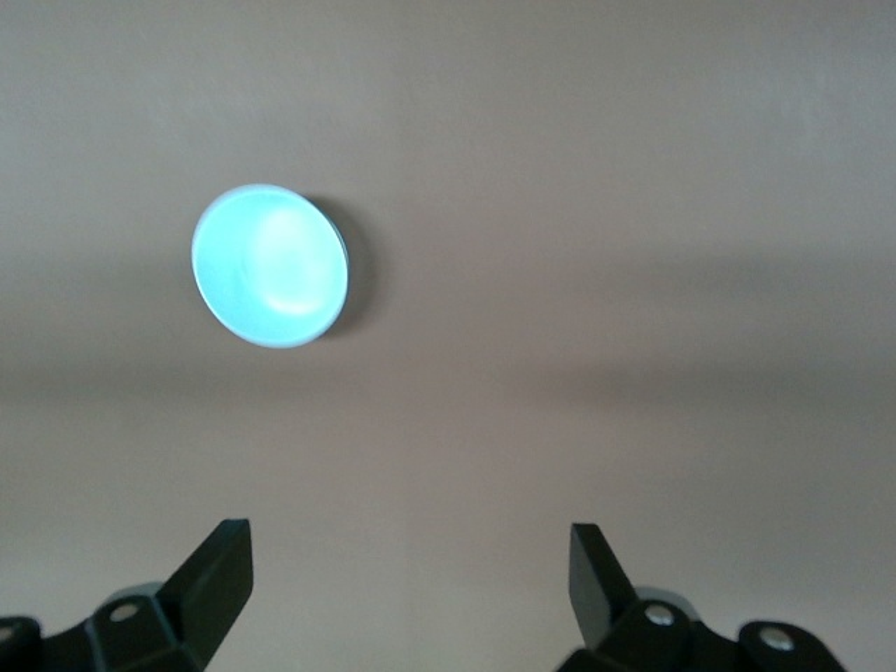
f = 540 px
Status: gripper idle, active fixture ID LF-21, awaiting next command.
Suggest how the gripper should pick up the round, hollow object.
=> Pinch it gently by the rim.
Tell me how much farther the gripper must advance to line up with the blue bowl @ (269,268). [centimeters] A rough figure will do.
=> around 30cm
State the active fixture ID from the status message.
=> LF-21
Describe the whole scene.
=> A small, light turquoise bowl sits on a plain greyish surface, casting a shadow to its right. Two black gripper fingers reach in from the bottom corners, and nothing is held between them.
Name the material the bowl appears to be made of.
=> Probably plastic.
